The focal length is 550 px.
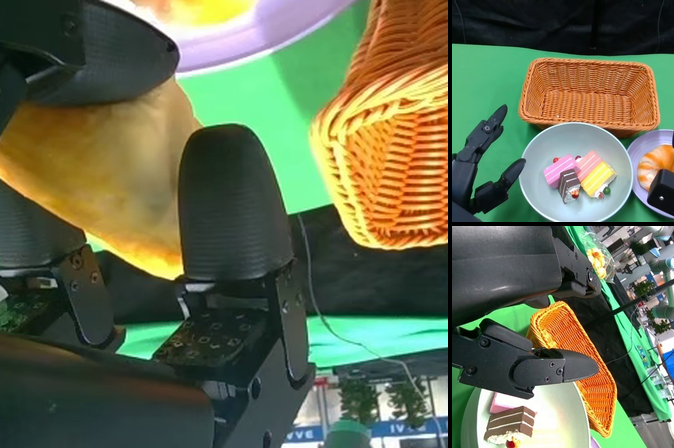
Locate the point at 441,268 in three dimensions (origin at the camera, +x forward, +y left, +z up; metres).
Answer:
(0.781, -0.314, -0.064)

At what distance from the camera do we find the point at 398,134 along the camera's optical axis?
34.4 cm

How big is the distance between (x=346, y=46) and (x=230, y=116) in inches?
3.11

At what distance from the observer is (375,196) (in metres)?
0.34

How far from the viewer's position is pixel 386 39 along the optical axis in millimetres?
216

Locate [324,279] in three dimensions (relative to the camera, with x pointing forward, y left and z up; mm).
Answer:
(797, -147, -82)

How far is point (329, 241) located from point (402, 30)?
0.61 metres

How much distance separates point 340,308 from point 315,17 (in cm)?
60.8

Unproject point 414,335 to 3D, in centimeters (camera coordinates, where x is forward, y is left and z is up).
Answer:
(82.7, -29.1, -17.1)

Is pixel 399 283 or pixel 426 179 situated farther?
pixel 399 283

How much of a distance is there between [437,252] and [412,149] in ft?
1.60

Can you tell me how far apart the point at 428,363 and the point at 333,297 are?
42.3cm

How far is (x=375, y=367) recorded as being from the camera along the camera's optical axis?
1169 millimetres

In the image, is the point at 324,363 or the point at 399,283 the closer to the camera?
the point at 399,283

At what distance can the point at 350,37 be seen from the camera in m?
0.27

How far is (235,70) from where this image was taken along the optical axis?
0.924 feet

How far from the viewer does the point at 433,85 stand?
0.623 ft

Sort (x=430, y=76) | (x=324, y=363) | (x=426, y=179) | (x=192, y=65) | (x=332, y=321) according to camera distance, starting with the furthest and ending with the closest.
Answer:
(x=324, y=363)
(x=332, y=321)
(x=426, y=179)
(x=192, y=65)
(x=430, y=76)

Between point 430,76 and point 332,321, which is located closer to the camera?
point 430,76

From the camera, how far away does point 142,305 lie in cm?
81.2

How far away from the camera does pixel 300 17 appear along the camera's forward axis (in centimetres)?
23.0

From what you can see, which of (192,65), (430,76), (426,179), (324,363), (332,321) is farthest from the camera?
(324,363)
